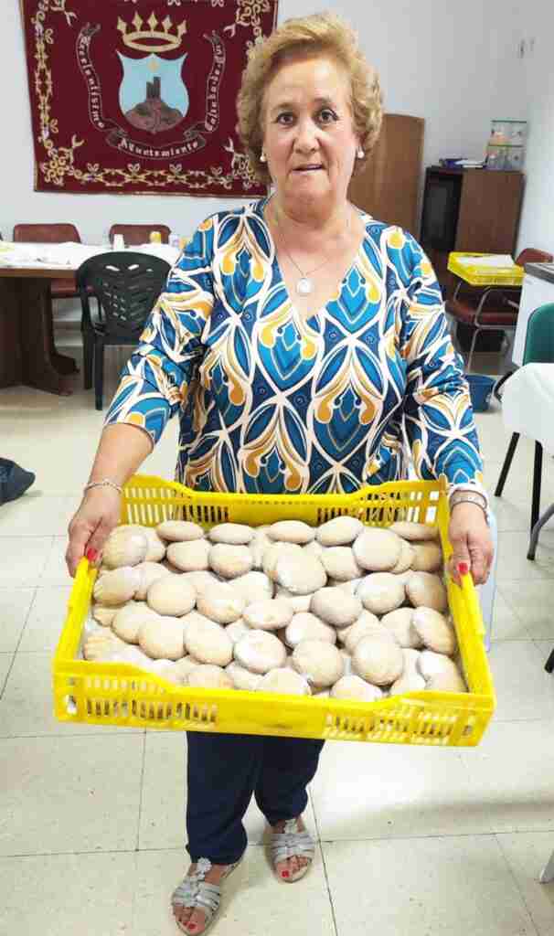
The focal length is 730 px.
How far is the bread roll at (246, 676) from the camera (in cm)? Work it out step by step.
Opposite edges: (225, 670), (258, 687)
Actual span: about 4.6 cm
Span in the image = sqrt((258 - 225)^2 + (687 - 670)^2) = 37 px
Distance = focal length * actual span / span in the image = 730 * 4.6 / 37 = 90.8 cm
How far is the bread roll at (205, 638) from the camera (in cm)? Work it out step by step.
Opposite edges: (202, 616), (202, 663)
Actual span: about 6.2 cm
Span in the image = 663 - 616 = 47 px
Distance = focal length * actual span / span in the image = 730 * 6.2 / 47 = 96.3 cm
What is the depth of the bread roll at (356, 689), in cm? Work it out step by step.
Opposite edges: (331, 688), (383, 692)
Actual span: about 6.3 cm
Span in the image = sqrt((383 - 331)^2 + (692 - 688)^2) = 52 px
Distance = focal length * actual span / span in the image = 730 * 6.3 / 52 = 88.4 cm
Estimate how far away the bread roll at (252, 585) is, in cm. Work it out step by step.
Opposite edges: (239, 593), (270, 579)
Actual span: about 4.8 cm
Span in the image = sqrt((270 - 239)^2 + (593 - 579)^2) = 34 px
Distance = focal length * actual span / span in the image = 730 * 4.8 / 34 = 103.1 cm
